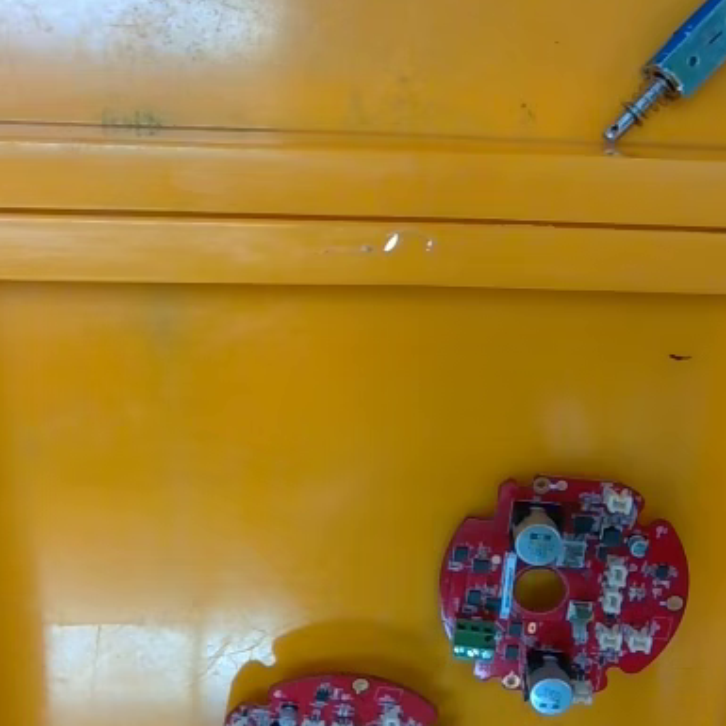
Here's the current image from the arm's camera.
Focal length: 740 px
Want the circuit board at column 610, row 587 closer to the image centre? Push it from which side, left or right?
Right
To hold on to the circuit board at column 610, row 587 for as long as possible while panning, which way should the camera go, right or left?
Right
